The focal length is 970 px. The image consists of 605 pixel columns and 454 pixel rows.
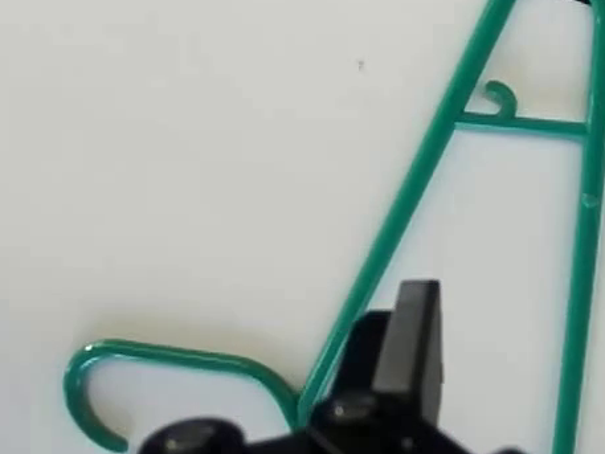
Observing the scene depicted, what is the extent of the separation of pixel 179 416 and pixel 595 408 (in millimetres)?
183

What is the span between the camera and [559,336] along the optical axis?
0.370m

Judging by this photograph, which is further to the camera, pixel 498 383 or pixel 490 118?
pixel 498 383

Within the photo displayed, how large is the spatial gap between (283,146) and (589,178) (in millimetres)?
118

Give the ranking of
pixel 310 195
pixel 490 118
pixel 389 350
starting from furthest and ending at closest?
pixel 310 195 → pixel 490 118 → pixel 389 350

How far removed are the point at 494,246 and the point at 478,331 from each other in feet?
0.125

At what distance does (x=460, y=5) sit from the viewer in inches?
13.24

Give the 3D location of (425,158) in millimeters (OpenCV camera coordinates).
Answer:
(45, -25, 358)

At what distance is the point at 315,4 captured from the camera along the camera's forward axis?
356mm

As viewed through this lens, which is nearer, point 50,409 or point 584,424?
point 584,424

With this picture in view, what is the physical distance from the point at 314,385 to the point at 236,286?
0.053m

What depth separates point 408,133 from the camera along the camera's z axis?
0.361 metres

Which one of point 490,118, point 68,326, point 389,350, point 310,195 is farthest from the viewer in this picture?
point 68,326

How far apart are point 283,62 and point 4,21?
11.2 cm

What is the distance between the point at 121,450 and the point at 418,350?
35.6 cm

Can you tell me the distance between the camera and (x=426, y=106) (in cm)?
35.5

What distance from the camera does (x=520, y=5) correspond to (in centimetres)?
32.8

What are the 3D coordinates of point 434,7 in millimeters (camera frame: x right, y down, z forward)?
(46, -78, 340)

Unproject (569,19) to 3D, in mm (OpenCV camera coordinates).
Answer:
(91, -72, 324)

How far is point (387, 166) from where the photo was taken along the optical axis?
36.9 cm

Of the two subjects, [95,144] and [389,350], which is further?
[95,144]

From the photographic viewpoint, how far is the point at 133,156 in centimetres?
40.6

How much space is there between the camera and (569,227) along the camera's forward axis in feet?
1.151
